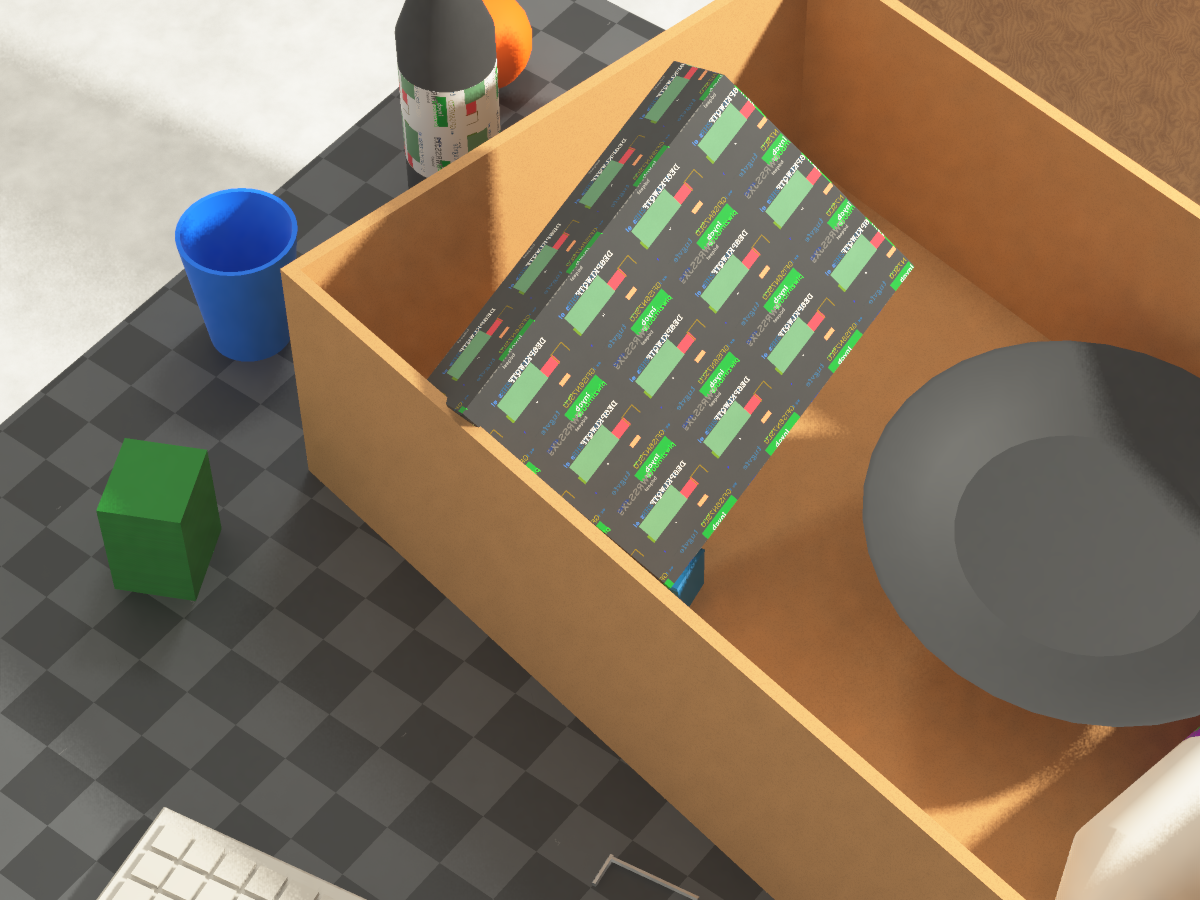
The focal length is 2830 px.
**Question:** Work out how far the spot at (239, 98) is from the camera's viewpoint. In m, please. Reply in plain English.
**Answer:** 2.99 metres from the camera.

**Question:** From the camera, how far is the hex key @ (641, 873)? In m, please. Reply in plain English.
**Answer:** It's roughly 1.47 metres from the lens.

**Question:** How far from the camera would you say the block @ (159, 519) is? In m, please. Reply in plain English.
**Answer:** Close to 1.54 metres.

